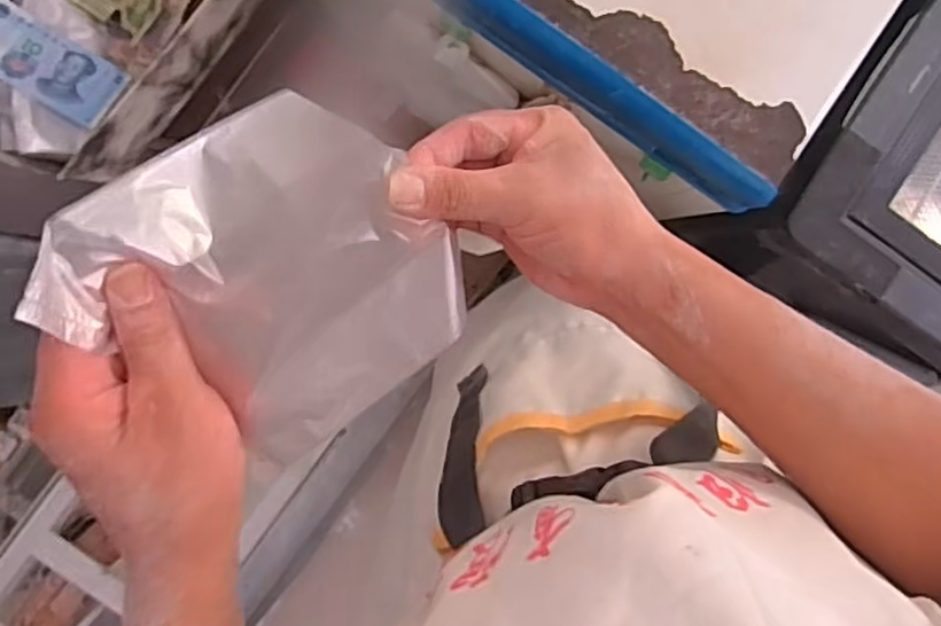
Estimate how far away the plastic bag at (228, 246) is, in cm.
35.8
